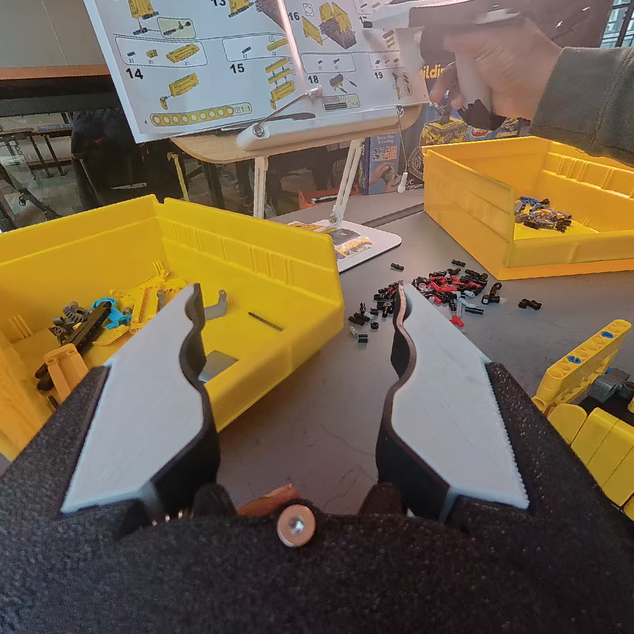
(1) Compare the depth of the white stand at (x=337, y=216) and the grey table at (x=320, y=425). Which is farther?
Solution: the white stand
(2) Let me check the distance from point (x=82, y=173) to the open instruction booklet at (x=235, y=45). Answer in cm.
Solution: 232.1 cm
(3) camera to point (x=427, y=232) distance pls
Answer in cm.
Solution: 51.2 cm
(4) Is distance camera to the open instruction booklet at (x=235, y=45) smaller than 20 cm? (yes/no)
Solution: no
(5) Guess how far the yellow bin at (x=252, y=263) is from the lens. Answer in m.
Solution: 0.313 m
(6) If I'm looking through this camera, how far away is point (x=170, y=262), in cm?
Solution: 42.6 cm
